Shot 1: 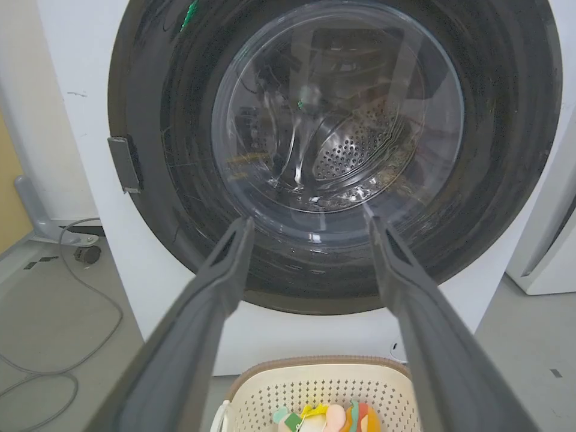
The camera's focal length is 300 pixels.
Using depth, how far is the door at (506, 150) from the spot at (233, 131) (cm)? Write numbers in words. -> thirty-two centimetres
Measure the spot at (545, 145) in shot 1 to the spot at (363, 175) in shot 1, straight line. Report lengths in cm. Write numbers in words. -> twenty-two centimetres
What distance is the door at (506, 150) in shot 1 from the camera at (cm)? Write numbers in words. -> thirty-one centimetres
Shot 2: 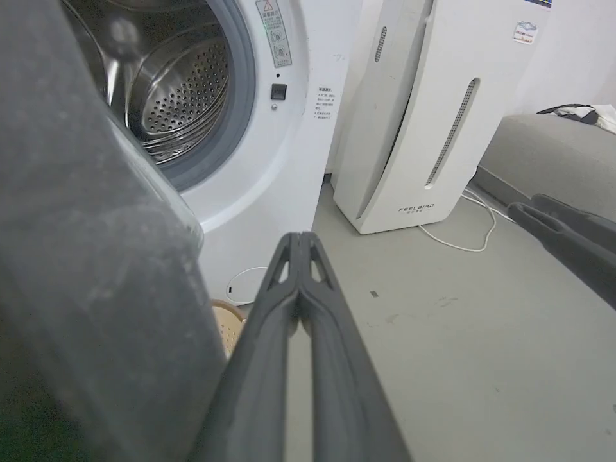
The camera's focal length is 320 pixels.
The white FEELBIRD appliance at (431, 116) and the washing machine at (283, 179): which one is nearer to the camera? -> the washing machine
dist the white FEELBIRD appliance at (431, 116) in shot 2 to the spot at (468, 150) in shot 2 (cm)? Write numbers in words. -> twenty-two centimetres
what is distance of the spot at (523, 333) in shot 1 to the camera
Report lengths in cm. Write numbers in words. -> sixty-five centimetres
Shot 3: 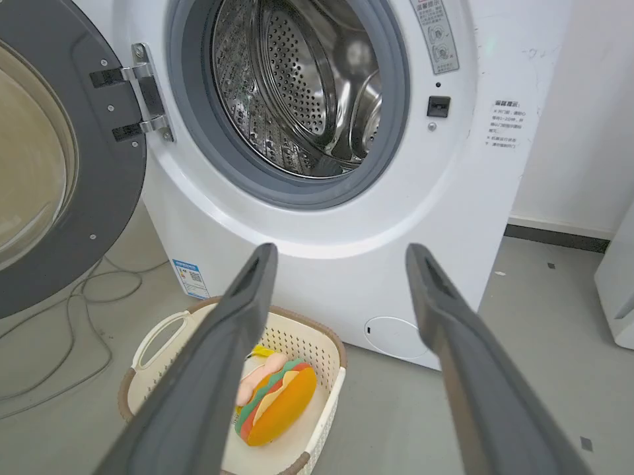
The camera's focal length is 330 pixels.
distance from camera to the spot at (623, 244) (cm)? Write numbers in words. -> sixty-one centimetres
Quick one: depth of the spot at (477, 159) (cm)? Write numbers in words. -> thirty-four centimetres
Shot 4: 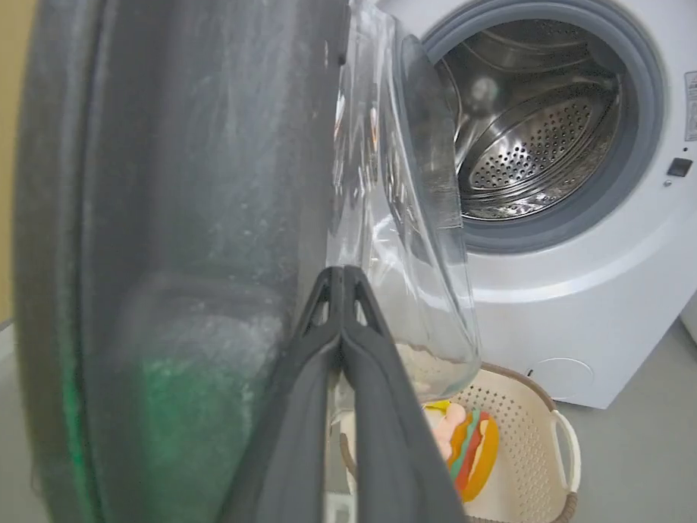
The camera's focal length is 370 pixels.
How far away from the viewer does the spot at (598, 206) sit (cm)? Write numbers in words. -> forty-nine centimetres
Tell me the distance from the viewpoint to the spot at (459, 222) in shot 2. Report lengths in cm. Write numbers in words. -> one hundred fifteen centimetres
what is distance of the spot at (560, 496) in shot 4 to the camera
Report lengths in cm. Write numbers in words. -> forty-four centimetres
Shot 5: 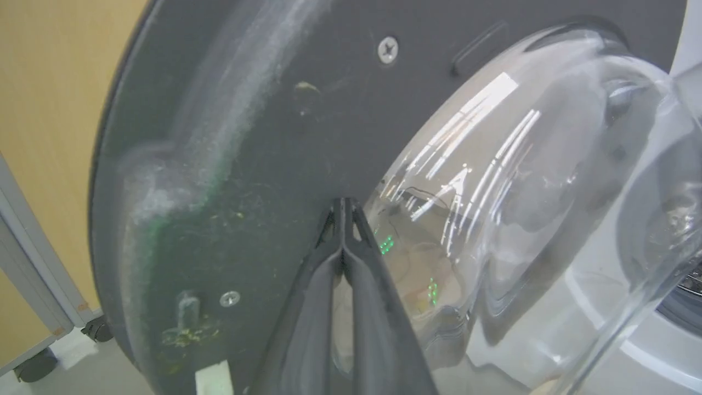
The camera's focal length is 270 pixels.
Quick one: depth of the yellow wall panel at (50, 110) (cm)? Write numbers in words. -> forty-one centimetres
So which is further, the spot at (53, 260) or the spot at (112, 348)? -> the spot at (112, 348)
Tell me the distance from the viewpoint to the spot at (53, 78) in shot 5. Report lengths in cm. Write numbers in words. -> forty centimetres
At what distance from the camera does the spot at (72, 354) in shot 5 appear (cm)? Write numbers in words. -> sixty-three centimetres
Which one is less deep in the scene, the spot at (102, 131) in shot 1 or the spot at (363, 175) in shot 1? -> the spot at (102, 131) in shot 1
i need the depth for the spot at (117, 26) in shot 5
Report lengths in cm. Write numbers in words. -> forty-one centimetres
